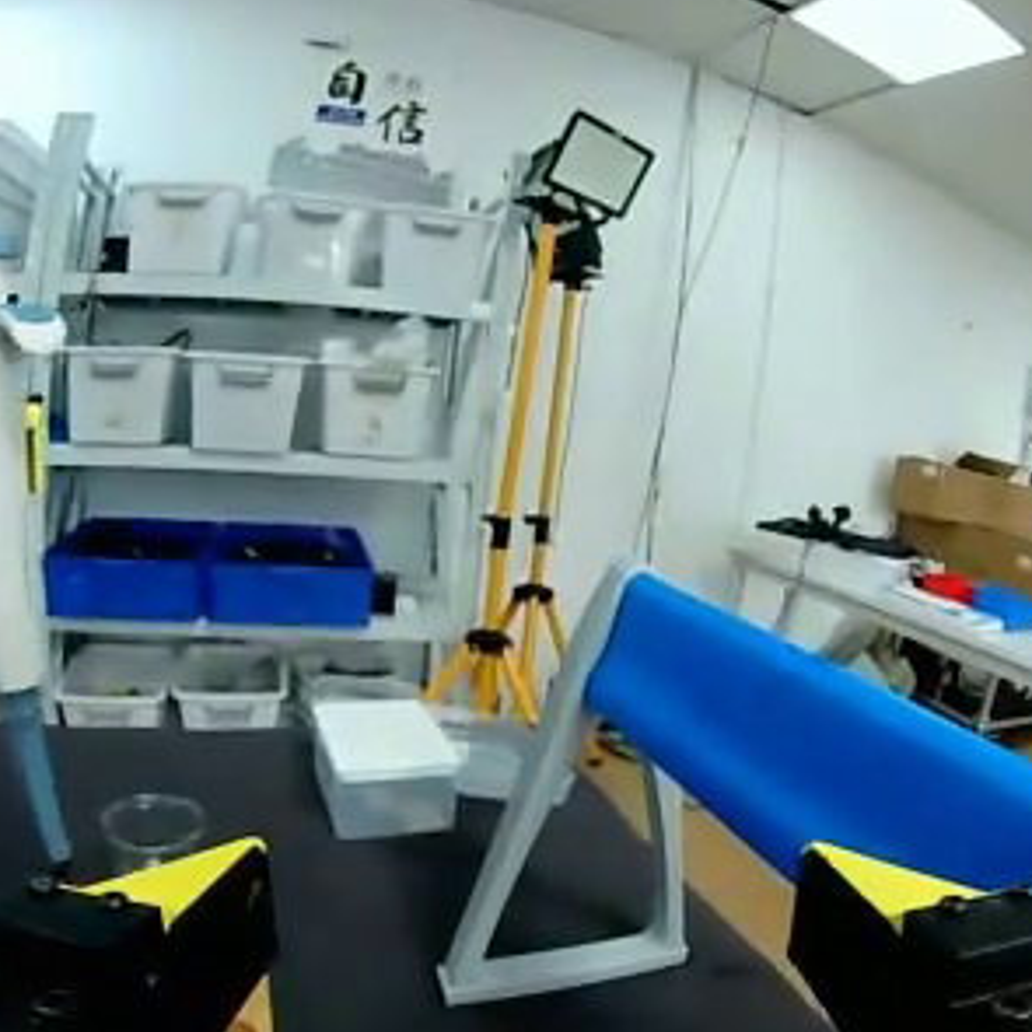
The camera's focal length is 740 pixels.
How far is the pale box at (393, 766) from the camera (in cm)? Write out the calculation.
Physical span ~ 11.5 cm
Opposite edges: (316, 766), (460, 766)
Span in the image = 460 - 316 = 144 px
Distance from the camera = focal length * physical span / span in the image = 740 * 11.5 / 144 = 59.1 cm
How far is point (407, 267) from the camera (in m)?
1.702
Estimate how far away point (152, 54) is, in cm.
165.9
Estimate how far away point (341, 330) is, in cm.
200.5
